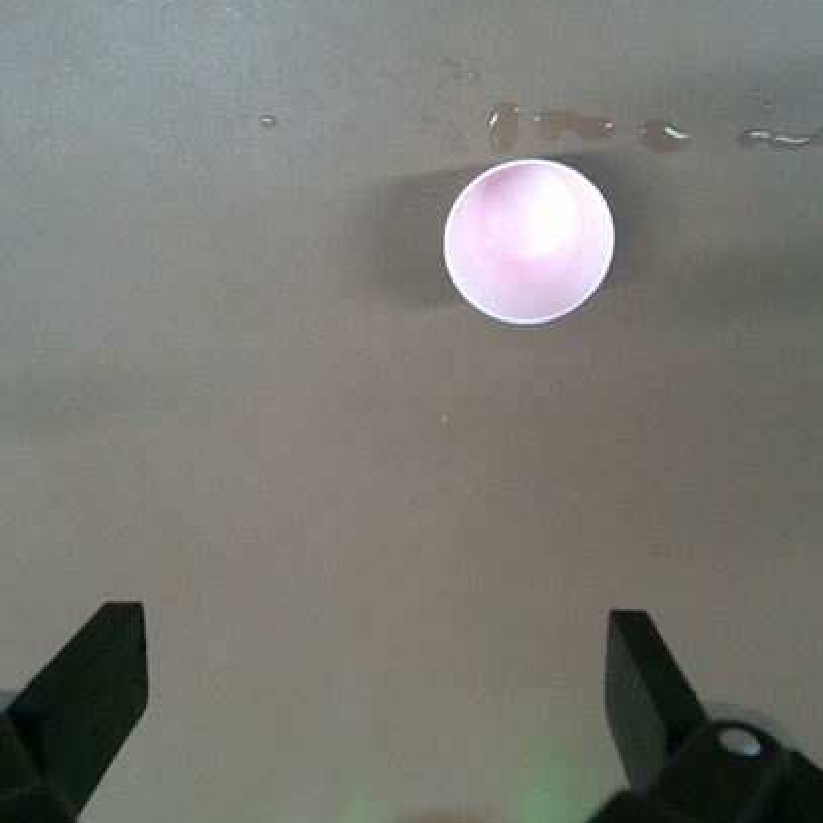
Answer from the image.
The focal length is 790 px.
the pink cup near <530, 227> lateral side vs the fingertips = Right
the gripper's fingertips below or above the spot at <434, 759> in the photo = Above
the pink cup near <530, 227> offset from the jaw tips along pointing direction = 27.6 cm
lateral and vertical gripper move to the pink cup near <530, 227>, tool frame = 6.7 cm to the right and 10.9 cm up
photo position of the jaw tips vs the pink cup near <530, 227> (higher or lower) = Lower
